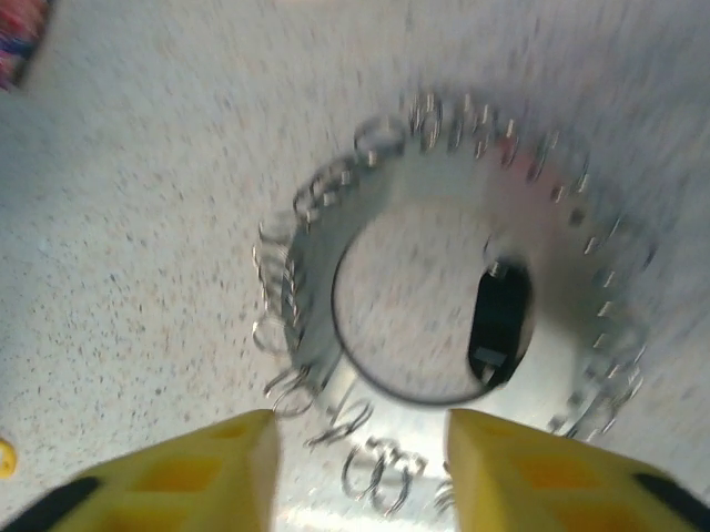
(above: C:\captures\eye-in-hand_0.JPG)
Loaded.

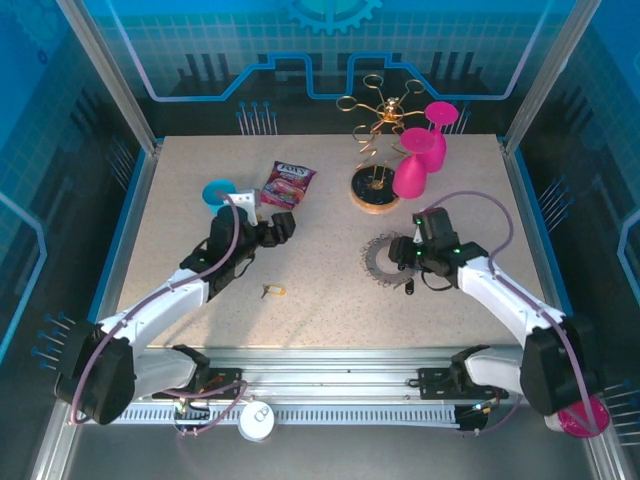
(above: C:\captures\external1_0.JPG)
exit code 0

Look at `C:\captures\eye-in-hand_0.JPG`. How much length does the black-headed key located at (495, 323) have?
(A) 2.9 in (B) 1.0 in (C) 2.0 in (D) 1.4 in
C
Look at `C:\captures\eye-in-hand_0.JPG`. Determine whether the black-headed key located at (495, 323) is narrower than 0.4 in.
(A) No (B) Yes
A
